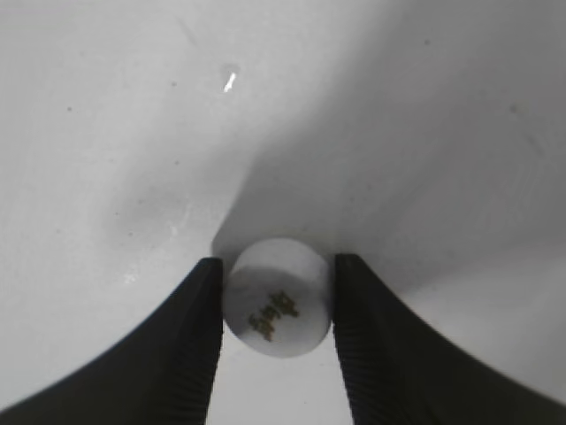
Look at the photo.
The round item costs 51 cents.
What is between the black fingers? A round white object with brownish marks is between the black fingers.
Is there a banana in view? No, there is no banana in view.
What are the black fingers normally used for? They are normally used for gripping and picking things up.
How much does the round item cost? The round item costs 51 cents.
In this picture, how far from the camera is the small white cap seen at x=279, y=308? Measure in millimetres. approx. 106 mm
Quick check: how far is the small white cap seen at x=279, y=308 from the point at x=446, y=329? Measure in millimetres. approx. 50 mm
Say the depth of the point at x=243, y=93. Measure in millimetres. approx. 107 mm
